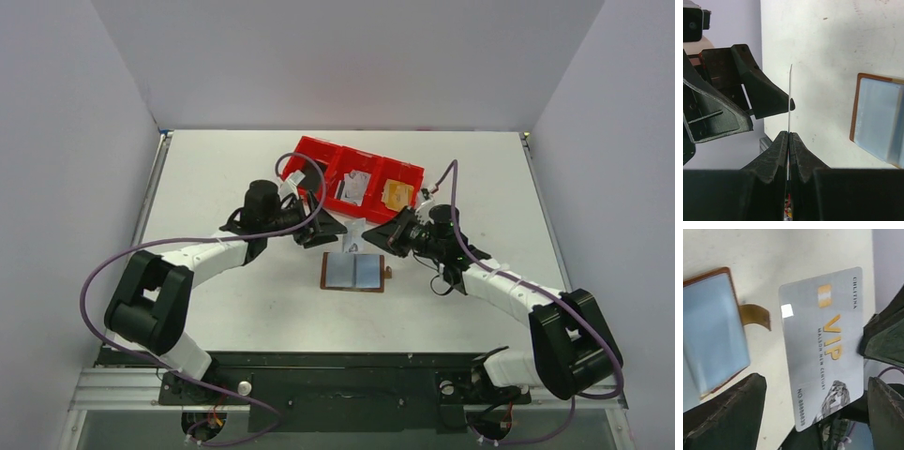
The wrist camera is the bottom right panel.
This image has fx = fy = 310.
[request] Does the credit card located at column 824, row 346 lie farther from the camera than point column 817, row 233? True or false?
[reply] False.
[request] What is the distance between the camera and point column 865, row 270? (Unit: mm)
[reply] 641 millimeters.
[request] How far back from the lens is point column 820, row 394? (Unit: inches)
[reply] 6.8 inches.
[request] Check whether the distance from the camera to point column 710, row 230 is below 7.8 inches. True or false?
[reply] False.
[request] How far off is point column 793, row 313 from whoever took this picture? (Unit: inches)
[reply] 5.8 inches.
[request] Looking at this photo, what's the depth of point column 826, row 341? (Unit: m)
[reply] 0.164 meters.
